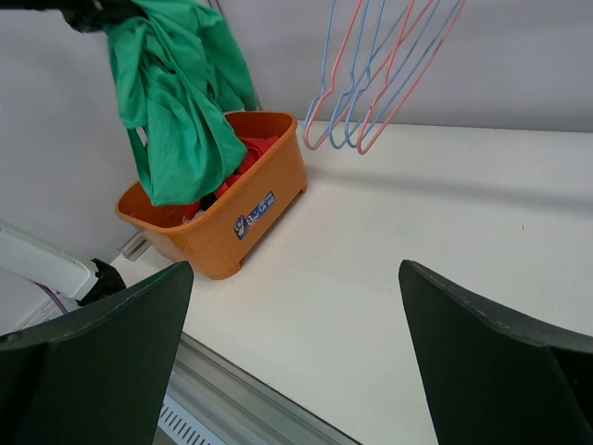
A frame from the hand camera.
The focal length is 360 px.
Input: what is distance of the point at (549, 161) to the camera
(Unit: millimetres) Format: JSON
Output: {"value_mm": 677}
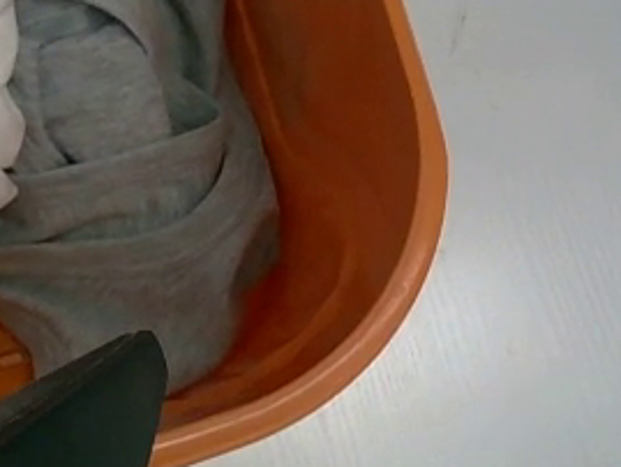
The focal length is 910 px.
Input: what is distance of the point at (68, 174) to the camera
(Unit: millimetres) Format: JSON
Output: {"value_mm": 305}
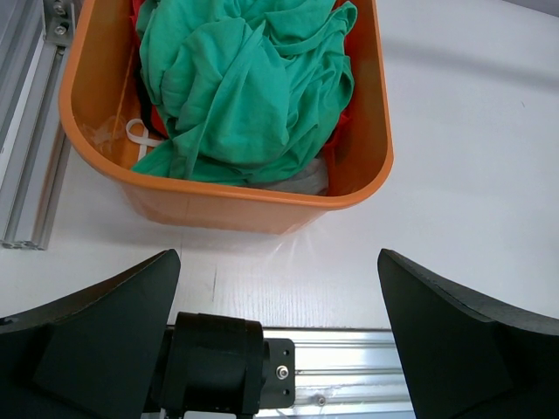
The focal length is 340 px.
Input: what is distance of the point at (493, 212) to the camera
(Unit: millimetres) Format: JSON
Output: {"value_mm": 539}
